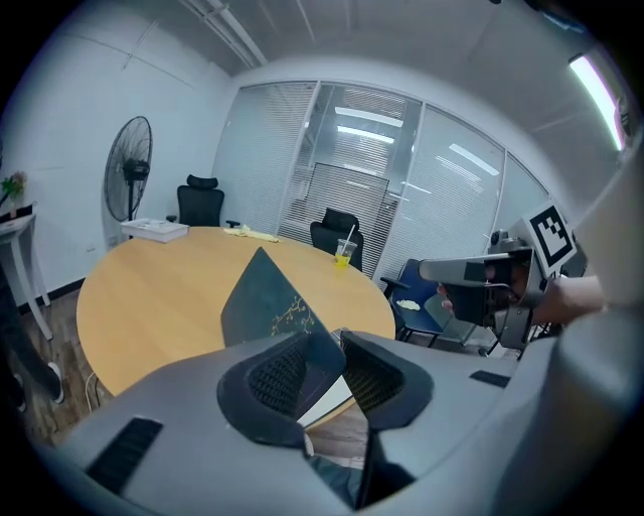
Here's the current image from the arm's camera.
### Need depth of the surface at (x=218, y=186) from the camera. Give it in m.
Estimated at 1.505 metres.

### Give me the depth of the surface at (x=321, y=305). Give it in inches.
About 14.5 inches.

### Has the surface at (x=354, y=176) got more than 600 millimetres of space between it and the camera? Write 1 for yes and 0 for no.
1

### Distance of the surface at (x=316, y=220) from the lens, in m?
Looks like 1.446 metres.

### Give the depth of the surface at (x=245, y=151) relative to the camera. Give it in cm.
The depth is 136.9 centimetres.

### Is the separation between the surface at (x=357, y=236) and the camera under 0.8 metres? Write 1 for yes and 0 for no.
0

